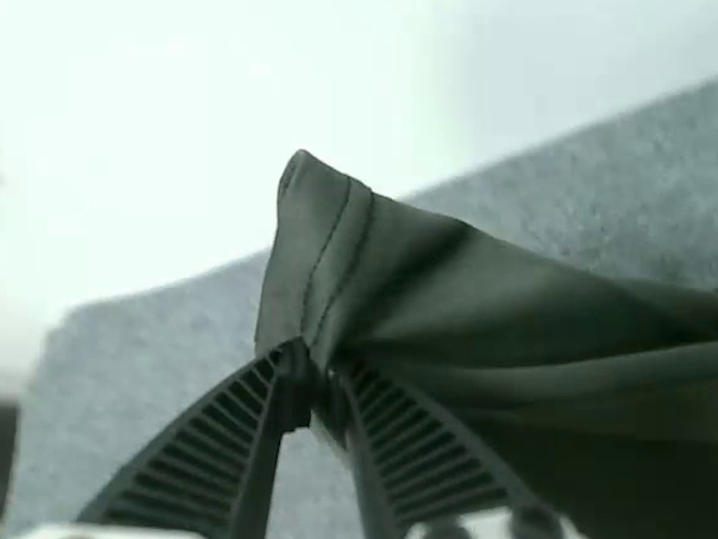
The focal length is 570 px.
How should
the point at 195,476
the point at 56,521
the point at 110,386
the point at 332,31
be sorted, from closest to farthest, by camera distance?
the point at 195,476, the point at 332,31, the point at 56,521, the point at 110,386

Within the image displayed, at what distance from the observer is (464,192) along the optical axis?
48.7cm

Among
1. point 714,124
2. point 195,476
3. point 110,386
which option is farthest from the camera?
point 110,386

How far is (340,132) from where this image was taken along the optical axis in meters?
0.455

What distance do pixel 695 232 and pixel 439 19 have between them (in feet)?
0.743

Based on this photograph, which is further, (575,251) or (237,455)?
(575,251)

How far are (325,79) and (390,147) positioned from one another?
0.084m

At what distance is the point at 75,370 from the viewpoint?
56.5cm

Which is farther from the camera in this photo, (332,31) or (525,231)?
(525,231)

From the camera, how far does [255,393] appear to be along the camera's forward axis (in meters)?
0.111

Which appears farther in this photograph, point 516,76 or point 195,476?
point 516,76

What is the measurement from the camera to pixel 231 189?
49.2 centimetres

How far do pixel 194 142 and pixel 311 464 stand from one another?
0.860 ft

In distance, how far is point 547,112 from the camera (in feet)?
1.500

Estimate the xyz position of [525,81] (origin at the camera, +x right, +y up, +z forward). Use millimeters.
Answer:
(126, 142, 434)

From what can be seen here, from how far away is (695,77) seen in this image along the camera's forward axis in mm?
445

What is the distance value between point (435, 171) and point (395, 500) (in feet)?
1.409

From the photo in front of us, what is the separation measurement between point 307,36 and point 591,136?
0.791ft

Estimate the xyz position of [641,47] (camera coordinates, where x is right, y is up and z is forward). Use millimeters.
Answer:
(206, 162, 421)

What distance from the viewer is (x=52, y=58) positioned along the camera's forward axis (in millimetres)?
382

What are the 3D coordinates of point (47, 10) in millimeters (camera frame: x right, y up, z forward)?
(-196, 163, 355)

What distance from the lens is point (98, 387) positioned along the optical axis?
0.542m

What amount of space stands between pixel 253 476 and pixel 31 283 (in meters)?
0.560
